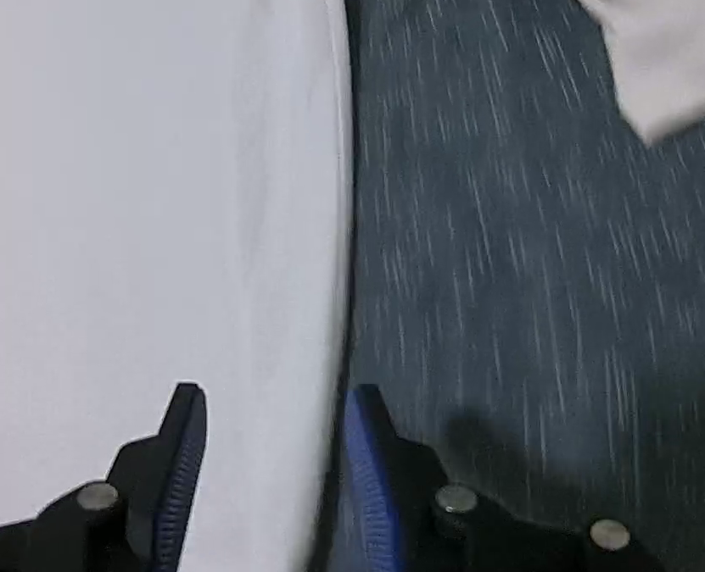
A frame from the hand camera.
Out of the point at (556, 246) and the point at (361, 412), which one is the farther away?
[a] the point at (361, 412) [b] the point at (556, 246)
[b]

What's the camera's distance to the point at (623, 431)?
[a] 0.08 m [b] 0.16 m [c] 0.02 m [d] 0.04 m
[b]

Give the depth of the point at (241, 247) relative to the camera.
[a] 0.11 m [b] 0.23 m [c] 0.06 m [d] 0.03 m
[b]

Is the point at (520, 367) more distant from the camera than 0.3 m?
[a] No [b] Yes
[a]

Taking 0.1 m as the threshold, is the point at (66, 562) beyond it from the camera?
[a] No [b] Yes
[a]

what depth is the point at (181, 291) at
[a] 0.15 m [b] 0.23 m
[b]

